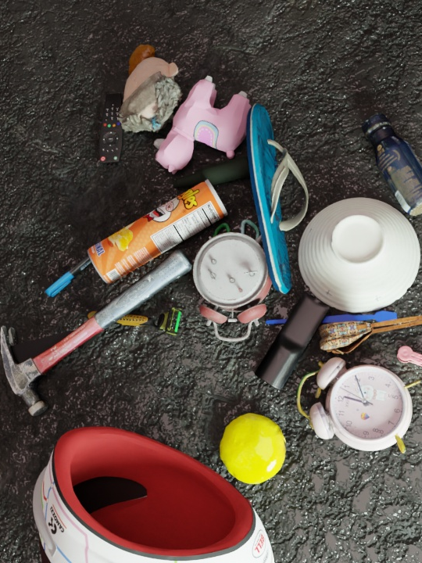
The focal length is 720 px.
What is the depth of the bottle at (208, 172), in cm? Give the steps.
Opposite edges: (174, 187), (248, 163)
Actual size across the view: about 12.0 cm
Apparent size = sqrt((248 - 174)^2 + (187 - 163)^2) = 78 px
Distance from the camera = focal length * actual size / apparent size = 720 * 12.0 / 78 = 110.8 cm
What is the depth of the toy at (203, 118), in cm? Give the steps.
Opposite edges: (211, 76), (159, 164)
Actual size across the view: about 15.8 cm
Apparent size = sqrt((211 - 159)^2 + (164 - 76)^2) = 102 px
Distance from the camera = focal length * actual size / apparent size = 720 * 15.8 / 102 = 111.5 cm
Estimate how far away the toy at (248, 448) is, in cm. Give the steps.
Opposite edges: (252, 413), (252, 484)
Actual size across the view: about 9.8 cm
Apparent size = 484 - 413 = 71 px
Distance from the camera = focal length * actual size / apparent size = 720 * 9.8 / 71 = 99.4 cm
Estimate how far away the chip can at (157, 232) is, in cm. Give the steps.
Opposite edges: (95, 269), (219, 196)
Actual size across the view: about 21.7 cm
Apparent size = sqrt((219 - 95)^2 + (269 - 196)^2) = 144 px
Distance from the camera = focal length * actual size / apparent size = 720 * 21.7 / 144 = 108.5 cm
